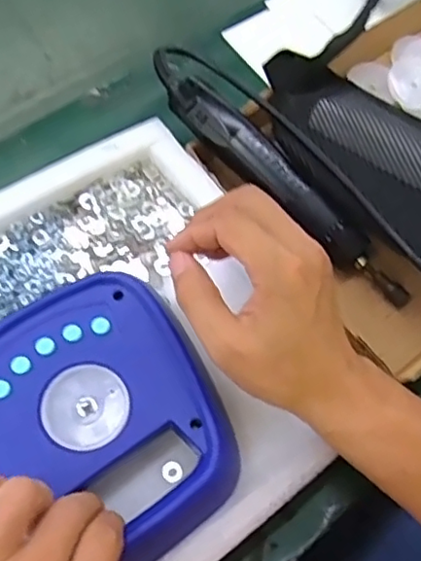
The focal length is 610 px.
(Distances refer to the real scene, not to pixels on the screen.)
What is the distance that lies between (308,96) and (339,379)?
0.269 meters

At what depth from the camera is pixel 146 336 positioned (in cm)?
39.8

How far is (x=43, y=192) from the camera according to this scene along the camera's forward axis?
1.558 ft

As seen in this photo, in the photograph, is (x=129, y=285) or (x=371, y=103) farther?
(x=371, y=103)

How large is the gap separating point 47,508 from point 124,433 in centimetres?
7.0

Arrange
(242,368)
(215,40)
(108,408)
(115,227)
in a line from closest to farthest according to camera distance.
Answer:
(242,368) → (108,408) → (115,227) → (215,40)

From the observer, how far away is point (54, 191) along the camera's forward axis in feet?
1.565

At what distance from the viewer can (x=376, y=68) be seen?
572 mm

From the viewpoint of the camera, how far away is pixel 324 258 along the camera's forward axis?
0.363 meters

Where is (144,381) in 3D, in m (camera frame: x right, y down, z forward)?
(-0.042, 0.064, 0.388)

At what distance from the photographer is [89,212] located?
18.61 inches

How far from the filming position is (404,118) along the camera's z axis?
1.695 feet

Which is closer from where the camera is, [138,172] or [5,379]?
[5,379]

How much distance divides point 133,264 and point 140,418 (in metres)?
0.129

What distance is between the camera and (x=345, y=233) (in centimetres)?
46.7

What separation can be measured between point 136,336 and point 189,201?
13.2 centimetres

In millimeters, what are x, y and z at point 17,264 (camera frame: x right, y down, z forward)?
(-139, -11, 449)

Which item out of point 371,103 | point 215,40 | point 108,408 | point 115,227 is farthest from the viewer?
point 215,40

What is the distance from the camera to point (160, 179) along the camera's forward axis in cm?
49.0

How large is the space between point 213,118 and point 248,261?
0.588 ft

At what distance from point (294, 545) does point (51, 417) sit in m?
0.182

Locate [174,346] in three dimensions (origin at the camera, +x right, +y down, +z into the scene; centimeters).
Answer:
(-2.3, 4.3, 39.4)

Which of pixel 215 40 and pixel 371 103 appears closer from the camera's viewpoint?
pixel 371 103
